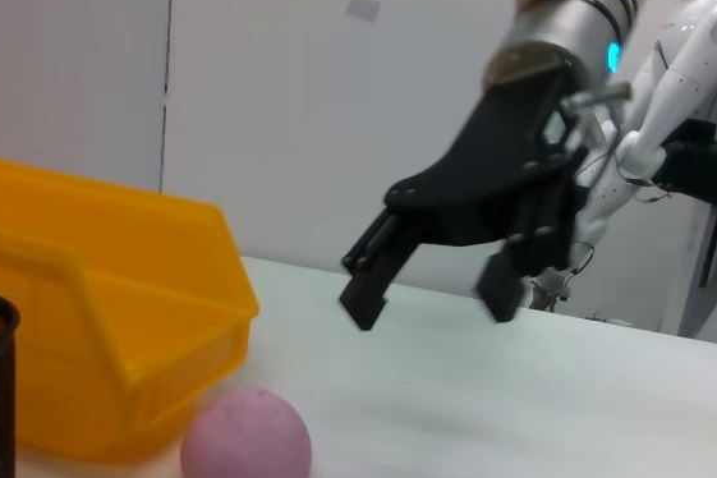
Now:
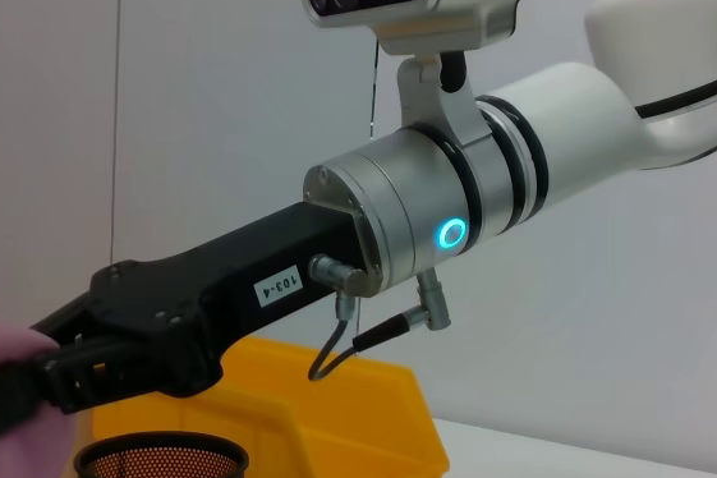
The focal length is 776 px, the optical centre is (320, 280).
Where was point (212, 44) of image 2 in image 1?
out of view
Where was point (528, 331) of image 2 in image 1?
[341, 167]
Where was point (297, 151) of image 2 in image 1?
out of view
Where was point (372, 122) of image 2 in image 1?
out of view
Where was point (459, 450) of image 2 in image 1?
[268, 289]
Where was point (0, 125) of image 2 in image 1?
out of view
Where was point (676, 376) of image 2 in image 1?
hidden
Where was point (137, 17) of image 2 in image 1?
out of view
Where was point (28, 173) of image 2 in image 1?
out of view
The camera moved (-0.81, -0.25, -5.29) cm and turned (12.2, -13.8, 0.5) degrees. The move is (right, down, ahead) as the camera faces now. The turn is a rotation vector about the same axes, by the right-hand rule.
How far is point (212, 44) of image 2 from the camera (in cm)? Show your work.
Match in image 1: out of view, so can't triangulate
Depth ≈ 62.9 cm
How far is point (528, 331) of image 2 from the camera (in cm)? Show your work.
Match in image 1: (341, 167)
Lens distortion: small
Without the rotation = (341, 167) rotated by (-12.2, 13.8, -0.5) degrees = (532, 332)
Disparity in x = 532 − 528 = 4 px, too small to triangulate
Depth ≈ 83.8 cm
